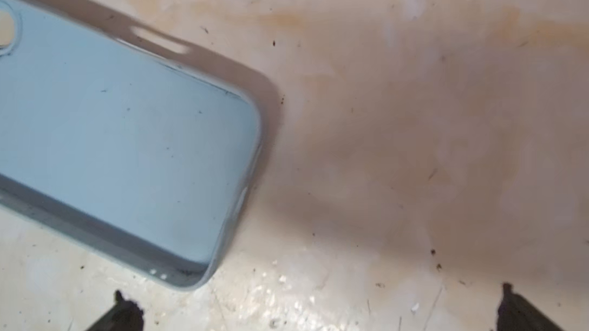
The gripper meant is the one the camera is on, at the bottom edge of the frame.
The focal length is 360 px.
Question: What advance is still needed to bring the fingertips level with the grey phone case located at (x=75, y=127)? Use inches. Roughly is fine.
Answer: Around 3 in forward.

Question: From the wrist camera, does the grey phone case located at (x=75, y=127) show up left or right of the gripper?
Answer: Left, that's it.

